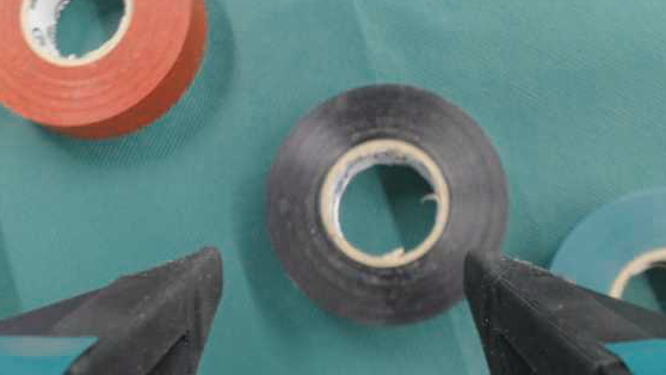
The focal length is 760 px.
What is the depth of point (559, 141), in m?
0.234
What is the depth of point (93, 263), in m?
0.246
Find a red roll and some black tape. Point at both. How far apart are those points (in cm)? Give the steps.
Red roll: at (109, 92), depth ≈ 23.3 cm
Black tape: at (412, 291), depth ≈ 21.4 cm
Difference in the image plane ≈ 10.9 cm
Depth difference = 23.3 - 21.4 = 1.9 cm
Distance = sqrt(difference in the image plane^2 + depth difference^2) = sqrt(10.9^2 + 1.9^2) = 11.1 cm
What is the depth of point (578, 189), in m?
0.231
